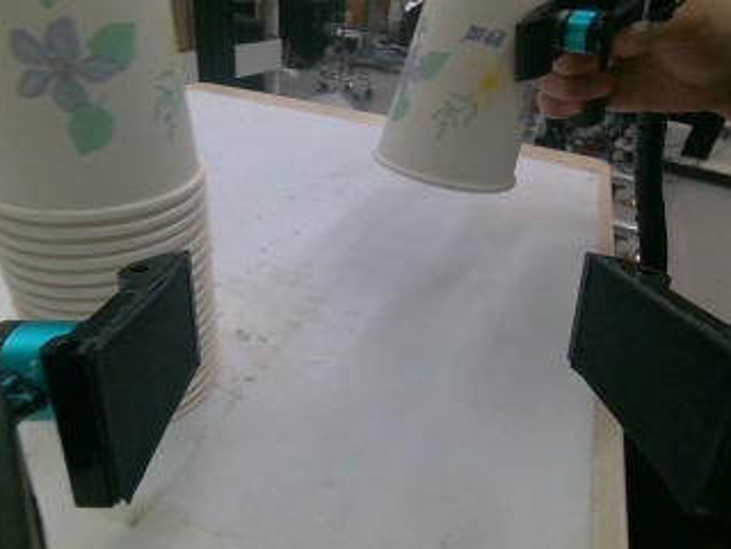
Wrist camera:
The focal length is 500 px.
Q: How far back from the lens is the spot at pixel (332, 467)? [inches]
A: 7.3 inches
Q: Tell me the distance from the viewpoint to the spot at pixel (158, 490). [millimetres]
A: 170 millimetres
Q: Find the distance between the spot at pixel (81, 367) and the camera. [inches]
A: 2.3 inches
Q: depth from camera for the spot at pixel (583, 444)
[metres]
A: 0.210 metres
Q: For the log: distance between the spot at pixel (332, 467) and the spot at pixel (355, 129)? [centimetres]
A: 44.0 centimetres
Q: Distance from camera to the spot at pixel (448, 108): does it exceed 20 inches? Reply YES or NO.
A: NO
